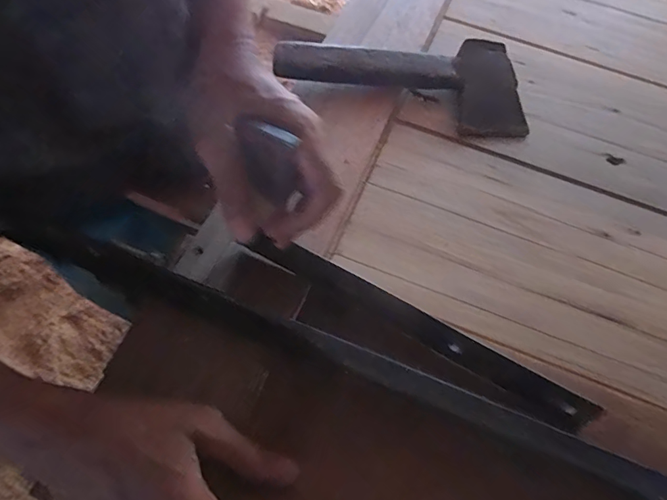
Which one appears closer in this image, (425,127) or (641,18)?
(425,127)

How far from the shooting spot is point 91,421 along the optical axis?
0.268m

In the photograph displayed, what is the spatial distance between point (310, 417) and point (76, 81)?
0.837 ft

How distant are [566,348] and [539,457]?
0.304ft

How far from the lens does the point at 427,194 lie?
1.446 ft

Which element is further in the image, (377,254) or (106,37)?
(377,254)

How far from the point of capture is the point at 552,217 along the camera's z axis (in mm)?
433

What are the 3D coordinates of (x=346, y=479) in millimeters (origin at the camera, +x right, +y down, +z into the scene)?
(9, 156, 314)

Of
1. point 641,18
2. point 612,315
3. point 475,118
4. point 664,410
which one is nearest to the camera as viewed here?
point 664,410

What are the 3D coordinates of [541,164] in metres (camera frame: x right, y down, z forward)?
(0.210, -0.087, 0.466)

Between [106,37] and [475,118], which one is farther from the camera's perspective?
[475,118]

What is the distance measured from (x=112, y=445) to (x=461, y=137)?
16.02 inches

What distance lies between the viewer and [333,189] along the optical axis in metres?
0.305

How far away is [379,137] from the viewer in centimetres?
46.7

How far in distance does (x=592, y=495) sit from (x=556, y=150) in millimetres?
318

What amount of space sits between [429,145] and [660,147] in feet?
0.807

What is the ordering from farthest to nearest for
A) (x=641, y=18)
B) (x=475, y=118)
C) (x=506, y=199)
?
(x=641, y=18) → (x=475, y=118) → (x=506, y=199)

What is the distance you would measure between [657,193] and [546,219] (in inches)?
4.76

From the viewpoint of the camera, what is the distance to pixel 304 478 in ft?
1.016

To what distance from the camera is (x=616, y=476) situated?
30.9 cm

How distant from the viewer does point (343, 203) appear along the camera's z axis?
1.404ft

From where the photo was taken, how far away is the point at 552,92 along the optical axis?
52.0cm

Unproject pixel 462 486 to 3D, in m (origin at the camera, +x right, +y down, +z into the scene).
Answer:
(0.088, 0.163, 0.317)
